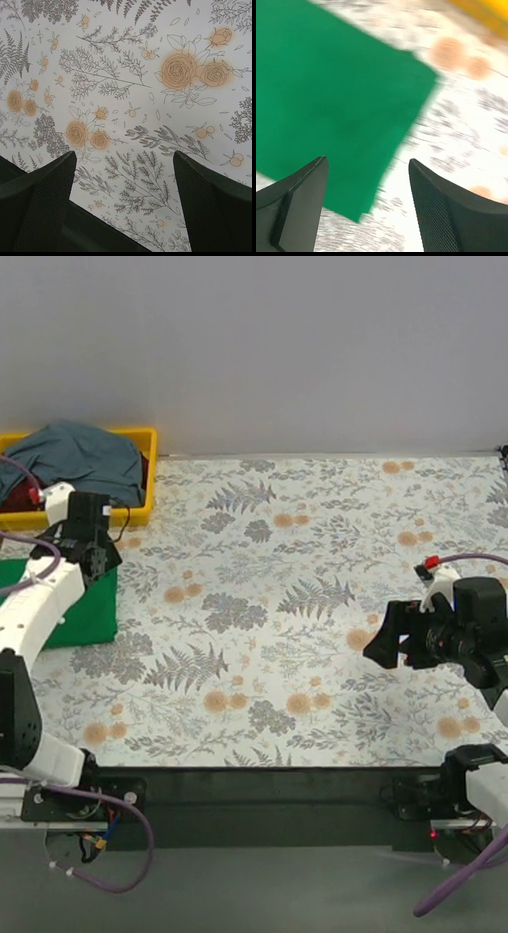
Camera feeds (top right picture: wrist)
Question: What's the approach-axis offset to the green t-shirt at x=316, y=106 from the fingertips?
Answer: 10.6 cm

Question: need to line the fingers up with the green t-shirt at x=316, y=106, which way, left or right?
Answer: left

